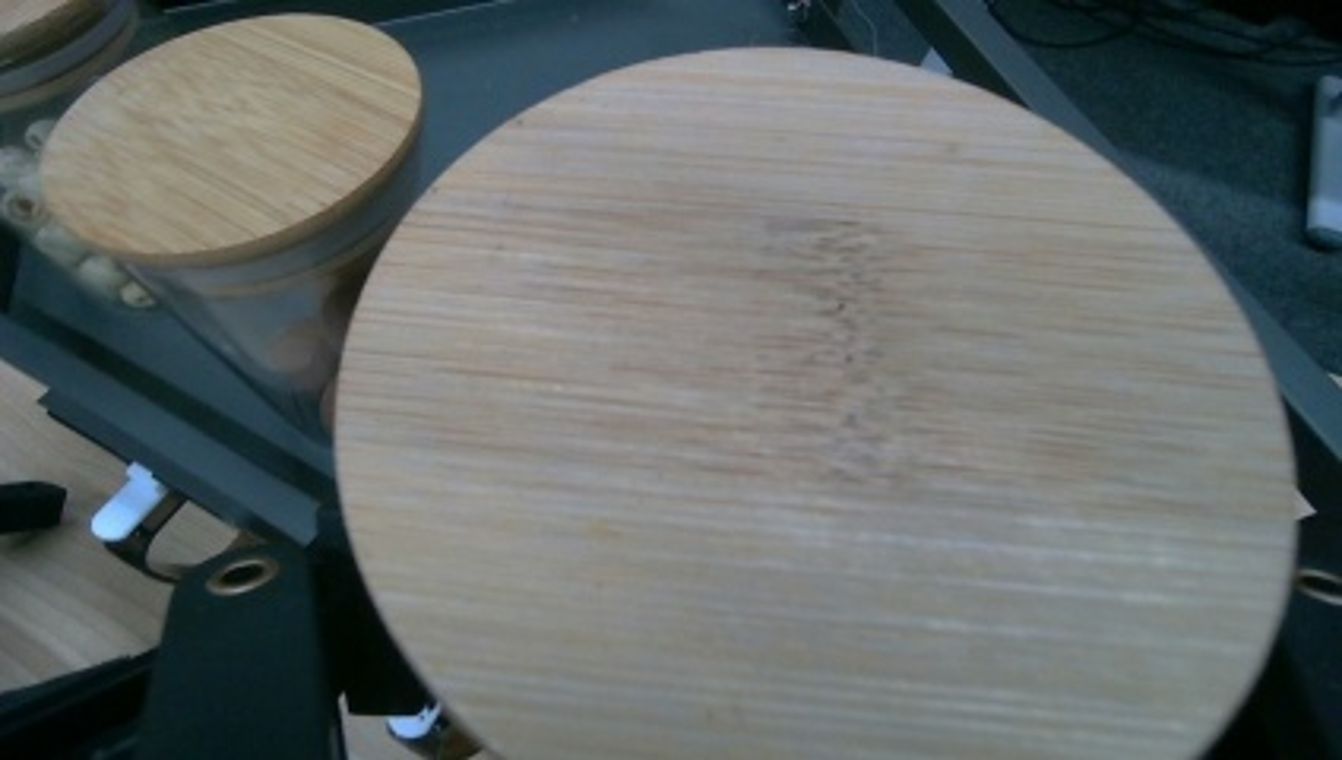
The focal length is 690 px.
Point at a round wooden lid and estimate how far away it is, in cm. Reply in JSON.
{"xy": [811, 457], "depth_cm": 6.3}
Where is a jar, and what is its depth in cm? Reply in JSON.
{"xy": [61, 36], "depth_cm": 14.5}
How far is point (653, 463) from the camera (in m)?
0.063
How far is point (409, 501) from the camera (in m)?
0.063
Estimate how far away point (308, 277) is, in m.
0.122
